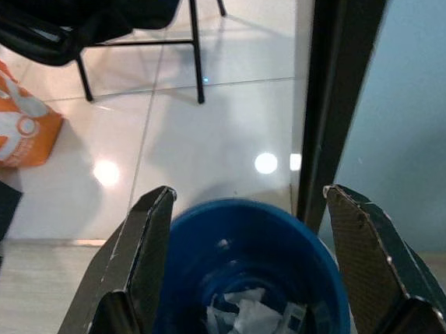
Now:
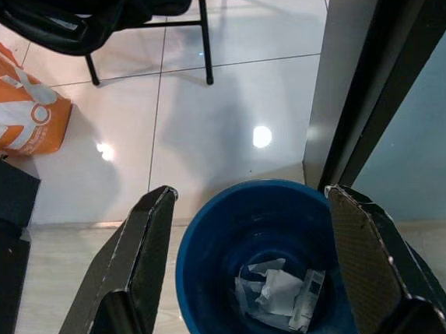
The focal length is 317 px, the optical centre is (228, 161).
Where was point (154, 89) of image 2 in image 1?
[146, 107]
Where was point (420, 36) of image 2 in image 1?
[356, 22]
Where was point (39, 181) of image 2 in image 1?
[21, 194]
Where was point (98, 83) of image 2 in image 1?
[91, 99]
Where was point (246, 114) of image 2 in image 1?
[235, 135]
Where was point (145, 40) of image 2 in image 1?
[144, 60]
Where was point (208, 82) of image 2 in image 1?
[200, 101]
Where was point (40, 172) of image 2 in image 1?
[23, 185]
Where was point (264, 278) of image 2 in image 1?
[238, 309]
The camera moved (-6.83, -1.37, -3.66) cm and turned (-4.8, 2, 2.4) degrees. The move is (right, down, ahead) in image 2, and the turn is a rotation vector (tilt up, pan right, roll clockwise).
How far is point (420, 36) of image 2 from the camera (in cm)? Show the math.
Match in image 1: (356, 22)
Lens distortion: small
Corrected for the turn = (356, 22) rotated by (4.8, -2, -2.4) degrees = (342, -14)
Disparity in x = 342 − 420 = -78 px
Pixels from centre = 342 − 228 = 114 px
Depth = (focal length × move right − pixels from centre × move ahead) ÷ disparity = (317 × (-6.83) − 114 × (-3.66)) ÷ (-78) = (-2165.11 − (-417.24)) ÷ (-78) = -1747.87 ÷ (-78) = 22.4 cm
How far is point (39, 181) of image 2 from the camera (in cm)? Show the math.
Match in image 1: (21, 194)
Lens distortion: small
Corrected for the turn = (21, 194) rotated by (4.8, -2, -2.4) degrees = (7, 177)
Disparity in x = 7 − 39 = -32 px
Pixels from centre = 7 − 228 = -221 px
Depth = (focal length × move right − pixels from centre × move ahead) ÷ disparity = (317 × (-6.83) − (-221) × (-3.66)) ÷ (-32) = (-2165.11 − 808.86) ÷ (-32) = -2973.97 ÷ (-32) = 92.9 cm
